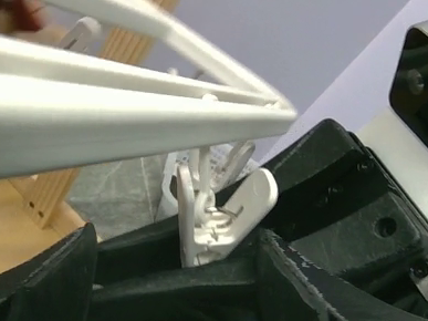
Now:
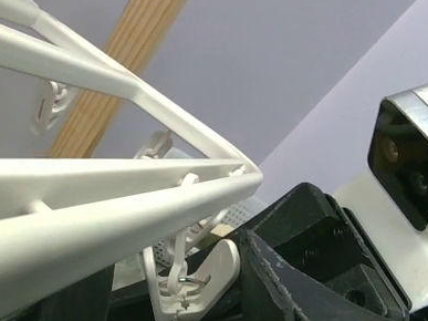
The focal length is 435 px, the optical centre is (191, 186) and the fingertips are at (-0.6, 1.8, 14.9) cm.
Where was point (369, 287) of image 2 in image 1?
[400, 213]
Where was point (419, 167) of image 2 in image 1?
out of view
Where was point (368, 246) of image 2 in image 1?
[393, 179]
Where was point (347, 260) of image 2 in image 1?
[374, 191]
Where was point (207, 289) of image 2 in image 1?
[238, 222]
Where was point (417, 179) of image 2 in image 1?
out of view
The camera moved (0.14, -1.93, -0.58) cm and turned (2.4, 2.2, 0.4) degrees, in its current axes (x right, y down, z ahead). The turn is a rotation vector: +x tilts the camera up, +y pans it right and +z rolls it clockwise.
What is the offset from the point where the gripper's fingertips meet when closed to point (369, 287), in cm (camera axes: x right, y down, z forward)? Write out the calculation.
In image 1: (400, 213)
Lens distortion: small
Corrected for the turn = (400, 213) rotated by (-2.4, -2.2, -0.4) degrees = (381, 229)
Shift in y = 229 - 287 = -58 px
Pixels from centre = 229 - 186 = 43 px
Depth = (focal length · move down - pixels from centre · move ahead) / shift = (435 · (-1.93) - 43 · (-0.58)) / (-58) = (-839.55 - (-24.94)) / (-58) = -814.61 / (-58) = 14.0 cm
Right of the camera = (x - centre x) · depth / focal length = (369 - 191) · 14.0 / 435 = 5.7 cm
Down from the camera = (y - centre y) · depth / focal length = (287 - 186) · 14.0 / 435 = 3.3 cm
From the fingertips = (right, down, depth) - fingertips = (5.7, 3.3, 14.0) - (-0.6, 1.8, 14.9) = (6.3, 1.5, -0.9) cm
Between the fingers? no
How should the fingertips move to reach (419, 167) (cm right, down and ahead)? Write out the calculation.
In image 1: out of view, so can't triangulate
Depth ≈ 15.0 cm
Right of the camera = (x - centre x) · depth / focal length = (419 - 191) · 15.0 / 435 = 7.9 cm
Down from the camera = (y - centre y) · depth / focal length = (167 - 186) · 15.0 / 435 = -0.7 cm
From the fingertips = (right, down, depth) - fingertips = (7.9, -0.7, 15.0) - (-0.6, 1.8, 14.9) = (8.5, -2.5, 0.1) cm
Between the fingers? no
